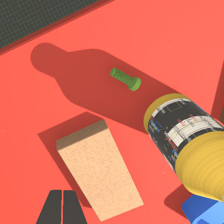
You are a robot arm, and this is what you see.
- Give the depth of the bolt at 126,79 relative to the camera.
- Approximately 30.4 cm
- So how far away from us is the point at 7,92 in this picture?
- Approximately 28.7 cm
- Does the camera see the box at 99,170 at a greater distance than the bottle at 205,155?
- Yes
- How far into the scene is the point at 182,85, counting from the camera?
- Approximately 34.0 cm
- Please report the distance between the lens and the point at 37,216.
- Approximately 38.4 cm
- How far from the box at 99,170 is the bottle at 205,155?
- Approximately 13.7 cm
